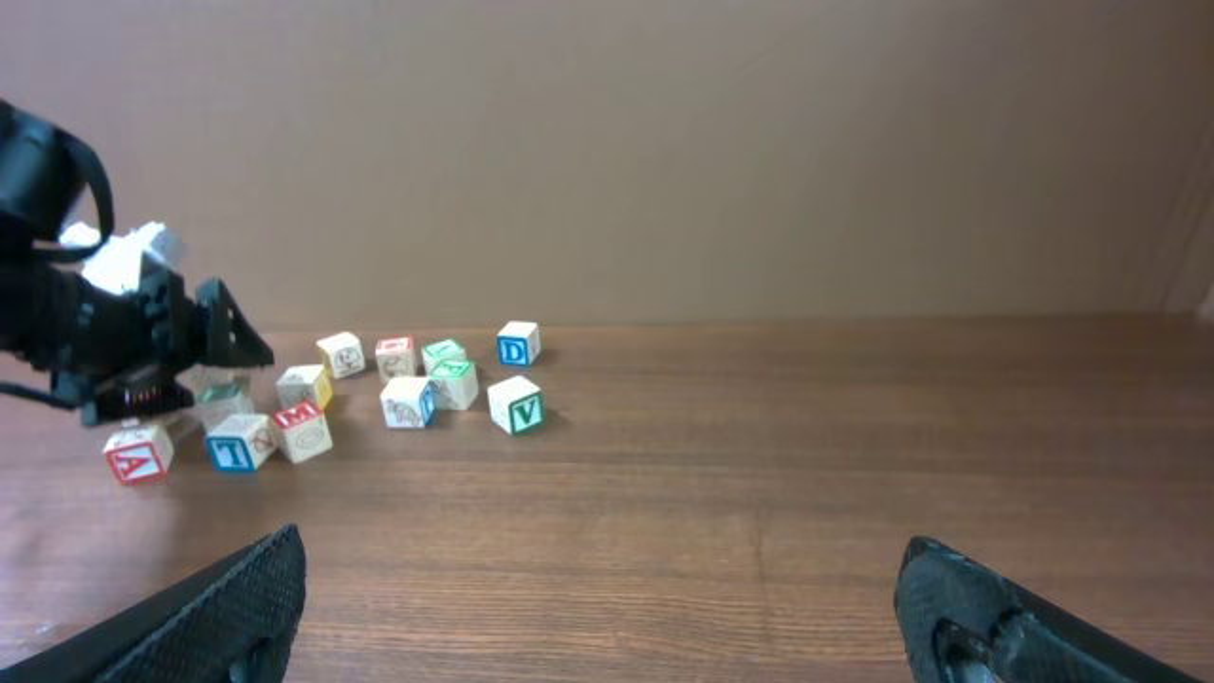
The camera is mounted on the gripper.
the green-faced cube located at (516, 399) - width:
0.038 meters.
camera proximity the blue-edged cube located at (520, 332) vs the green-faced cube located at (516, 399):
The green-faced cube.
